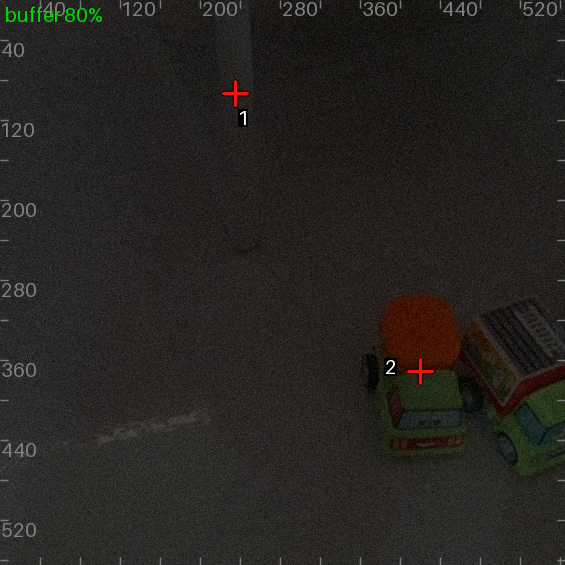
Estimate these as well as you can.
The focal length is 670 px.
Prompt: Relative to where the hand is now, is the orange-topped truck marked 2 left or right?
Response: Should be right.

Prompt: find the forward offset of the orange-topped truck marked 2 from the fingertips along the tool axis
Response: 11.9 centimeters or so.

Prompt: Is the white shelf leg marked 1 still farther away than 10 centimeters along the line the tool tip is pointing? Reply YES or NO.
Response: YES.

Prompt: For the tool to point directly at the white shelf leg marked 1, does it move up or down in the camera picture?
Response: Should be up.

